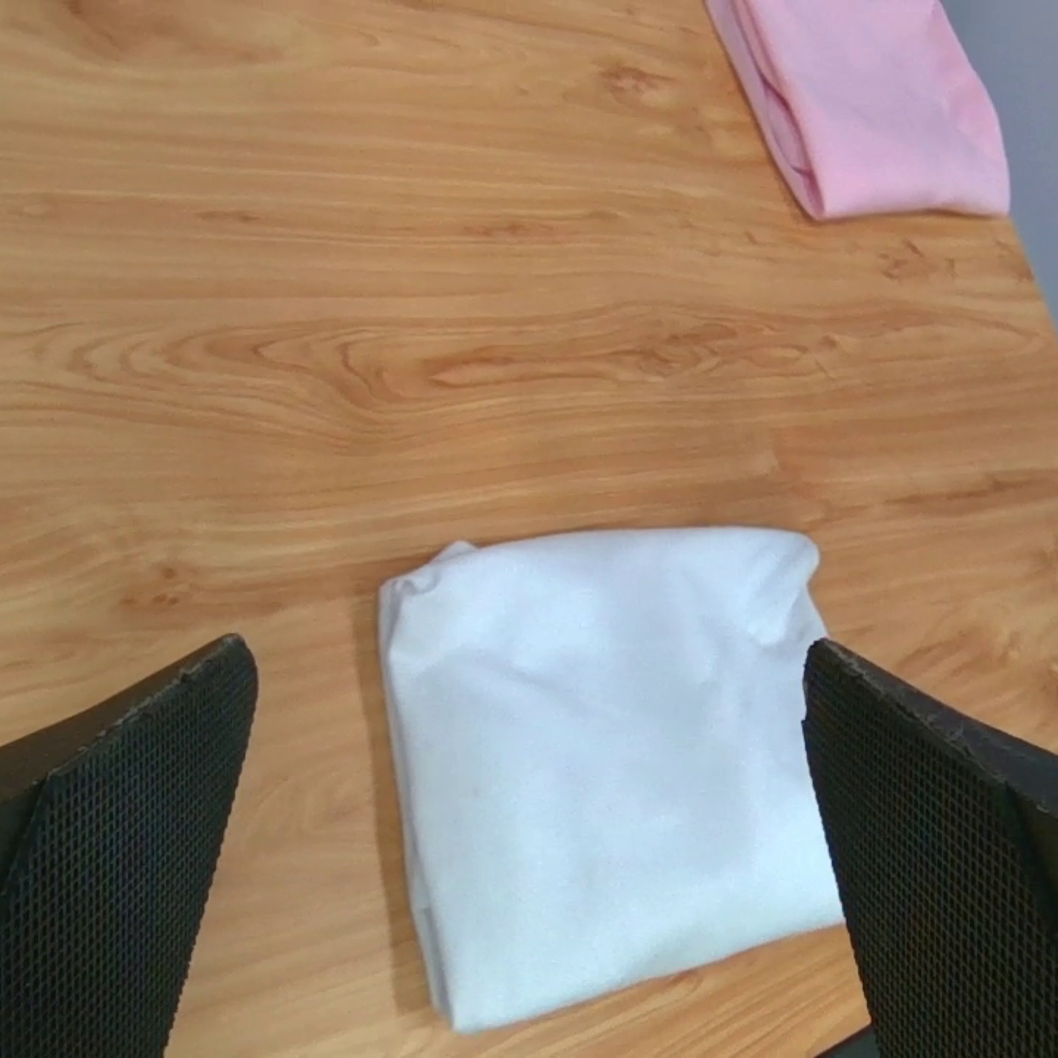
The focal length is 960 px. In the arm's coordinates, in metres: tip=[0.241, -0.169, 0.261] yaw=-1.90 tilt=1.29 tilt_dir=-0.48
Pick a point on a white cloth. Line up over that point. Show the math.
White cloth: pixel (594, 651)
Going straight down, the gripper lands at: (226, 805)
Gap right in the image ≈ 0.148 m
Gap up in the image ≈ 0.073 m
Image right, in the arm's axes = (cos(yaw), sin(yaw)) = (cos(-1.90), sin(-1.90)) = (-0.323, -0.946)
Image up, in the arm's axes = (-sin(yaw), cos(yaw)) = (0.946, -0.323)
Move = gap right × image right + gap up × image up = 0.148 × (-0.323, -0.946) + 0.073 × (0.946, -0.323) = (0.021, -0.164) m
Target = tip + move = (0.241, -0.169) + (0.021, -0.164) = (0.262, -0.333) m
Distance to move = √(0.021² + (-0.164)²) = 0.165 m
Lined up to begin with (within 0.02 m)? 0.165 ≥ 0.02, so no
